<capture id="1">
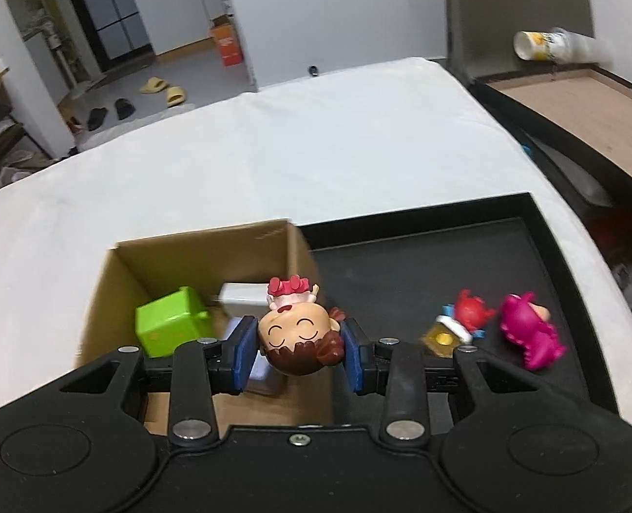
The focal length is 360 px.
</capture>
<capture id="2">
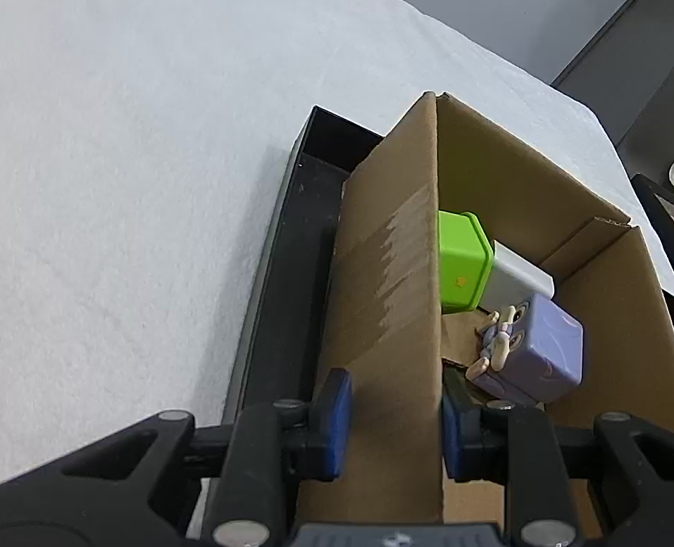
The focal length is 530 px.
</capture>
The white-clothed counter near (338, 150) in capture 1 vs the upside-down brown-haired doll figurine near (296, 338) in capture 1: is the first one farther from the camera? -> yes
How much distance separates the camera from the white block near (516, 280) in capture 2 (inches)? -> 10.9in
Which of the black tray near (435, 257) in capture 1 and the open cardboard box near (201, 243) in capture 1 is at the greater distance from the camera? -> the black tray
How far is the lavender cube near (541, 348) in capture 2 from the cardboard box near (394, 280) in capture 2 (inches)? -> 4.0in
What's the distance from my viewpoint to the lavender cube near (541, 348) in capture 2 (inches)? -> 9.2in
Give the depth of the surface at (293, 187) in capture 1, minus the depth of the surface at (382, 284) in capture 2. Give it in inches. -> 9.7in
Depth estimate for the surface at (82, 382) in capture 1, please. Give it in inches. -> 2.6in
